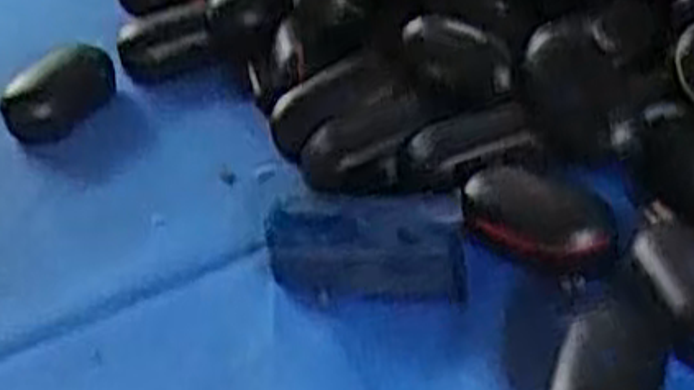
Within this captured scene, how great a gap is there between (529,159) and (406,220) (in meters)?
0.065

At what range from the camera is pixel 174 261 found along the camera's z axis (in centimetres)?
52.3

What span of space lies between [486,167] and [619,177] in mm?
55

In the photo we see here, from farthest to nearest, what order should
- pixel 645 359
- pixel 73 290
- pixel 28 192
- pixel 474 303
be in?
1. pixel 28 192
2. pixel 73 290
3. pixel 474 303
4. pixel 645 359

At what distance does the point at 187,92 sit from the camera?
655 millimetres

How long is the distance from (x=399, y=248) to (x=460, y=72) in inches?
4.13

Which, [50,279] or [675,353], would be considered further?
[50,279]

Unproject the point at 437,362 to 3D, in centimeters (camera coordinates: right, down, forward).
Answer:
(3.3, 6.1, 44.9)

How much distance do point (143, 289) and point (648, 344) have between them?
0.210 meters

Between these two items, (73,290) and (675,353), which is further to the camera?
(73,290)

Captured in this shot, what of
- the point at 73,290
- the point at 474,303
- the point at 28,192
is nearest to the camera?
the point at 474,303

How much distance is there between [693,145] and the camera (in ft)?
1.639

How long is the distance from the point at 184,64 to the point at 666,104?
27.4cm

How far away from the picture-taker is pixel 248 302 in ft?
1.614

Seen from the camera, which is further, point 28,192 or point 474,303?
point 28,192

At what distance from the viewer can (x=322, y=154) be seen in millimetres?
536

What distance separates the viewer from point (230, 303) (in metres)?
0.493

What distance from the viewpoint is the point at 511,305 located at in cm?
45.6

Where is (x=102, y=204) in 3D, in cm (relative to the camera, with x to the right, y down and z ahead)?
(-11.5, 0.4, 58.3)

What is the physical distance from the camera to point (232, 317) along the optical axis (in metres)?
0.486

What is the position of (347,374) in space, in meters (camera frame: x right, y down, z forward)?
(0.000, 0.066, 0.454)

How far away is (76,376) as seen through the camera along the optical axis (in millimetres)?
471

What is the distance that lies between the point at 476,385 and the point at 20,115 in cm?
32.1
